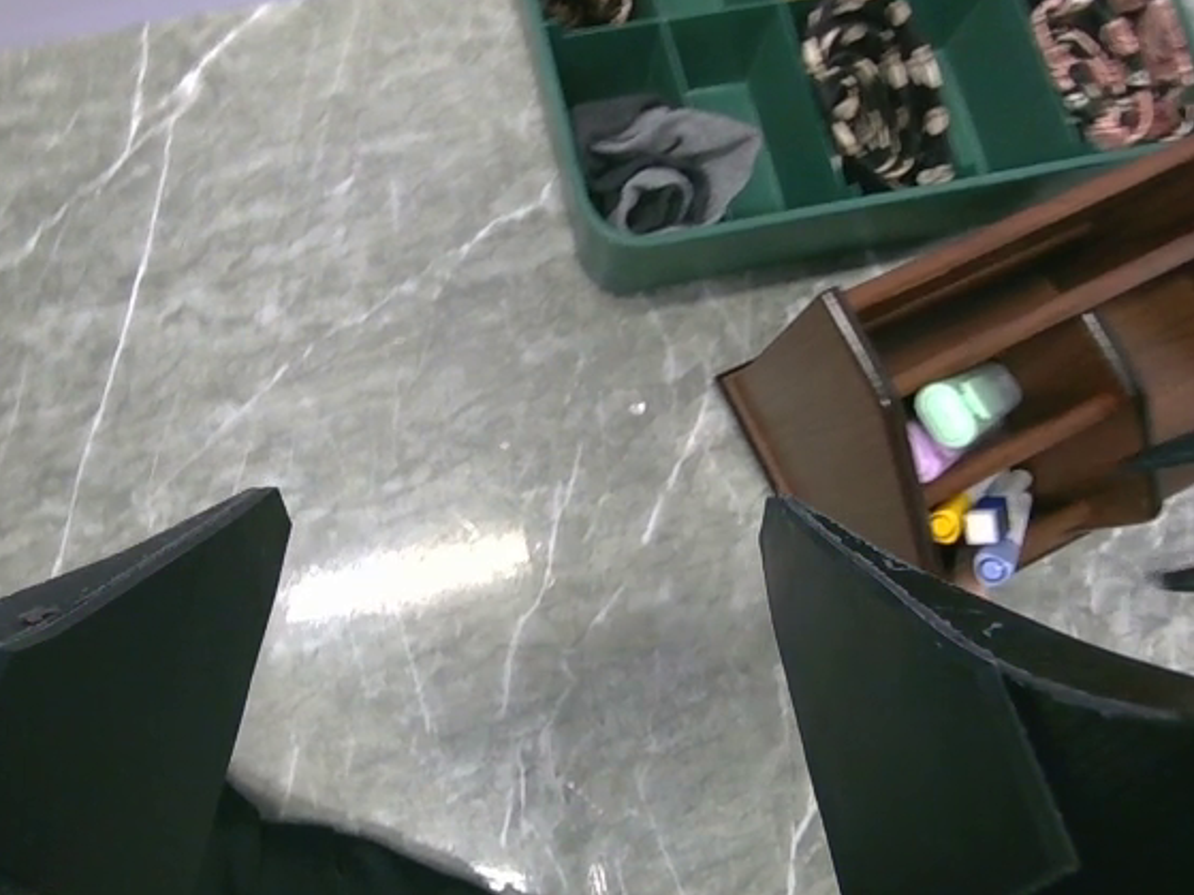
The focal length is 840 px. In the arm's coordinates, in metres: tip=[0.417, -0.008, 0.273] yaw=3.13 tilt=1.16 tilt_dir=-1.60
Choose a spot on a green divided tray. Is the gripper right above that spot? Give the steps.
Green divided tray: pixel (712, 35)
Going straight down, the gripper lands at: (521, 598)
Error right in the picture ≈ 0.088 m
Error up in the picture ≈ 0.270 m
Picture right, in the arm's axes = (cos(yaw), sin(yaw)) = (cos(3.13), sin(3.13)) = (-1.000, 0.012)
Picture up, in the arm's axes = (-sin(yaw), cos(yaw)) = (-0.012, -1.000)
Move = error right × picture right + error up × picture up = 0.088 × (-1.000, 0.012) + 0.270 × (-0.012, -1.000) = (-0.091, -0.269) m
Goal = tip + move = (0.417, -0.008) + (-0.091, -0.269) = (0.326, -0.277) m
Distance to move = √((-0.091)² + (-0.269)²) = 0.284 m
Lined up (within 0.02 m)? 0.284 ≥ 0.02, so no
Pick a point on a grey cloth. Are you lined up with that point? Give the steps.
Grey cloth: pixel (665, 167)
Going straight down, the gripper lands at: (521, 598)
Error right in the picture ≈ 0.059 m
Error up in the picture ≈ 0.182 m
Picture right, in the arm's axes = (cos(yaw), sin(yaw)) = (cos(3.13), sin(3.13)) = (-1.000, 0.012)
Picture up, in the arm's axes = (-sin(yaw), cos(yaw)) = (-0.012, -1.000)
Move = error right × picture right + error up × picture up = 0.059 × (-1.000, 0.012) + 0.182 × (-0.012, -1.000) = (-0.061, -0.181) m
Goal = tip + move = (0.417, -0.008) + (-0.061, -0.181) = (0.356, -0.189) m
Distance to move = √((-0.061)² + (-0.181)²) = 0.191 m
Lined up (within 0.02 m)? 0.191 ≥ 0.02, so no
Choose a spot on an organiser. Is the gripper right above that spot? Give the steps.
Organiser: pixel (1096, 291)
Going straight down, the gripper lands at: (521, 598)
Error right in the picture ≈ 0.208 m
Error up in the picture ≈ 0.105 m
Picture right, in the arm's axes = (cos(yaw), sin(yaw)) = (cos(3.13), sin(3.13)) = (-1.000, 0.012)
Picture up, in the arm's axes = (-sin(yaw), cos(yaw)) = (-0.012, -1.000)
Move = error right × picture right + error up × picture up = 0.208 × (-1.000, 0.012) + 0.105 × (-0.012, -1.000) = (-0.209, -0.103) m
Goal = tip + move = (0.417, -0.008) + (-0.209, -0.103) = (0.208, -0.111) m
Distance to move = √((-0.209)² + (-0.103)²) = 0.233 m
Lined up (within 0.02 m)? 0.233 ≥ 0.02, so no
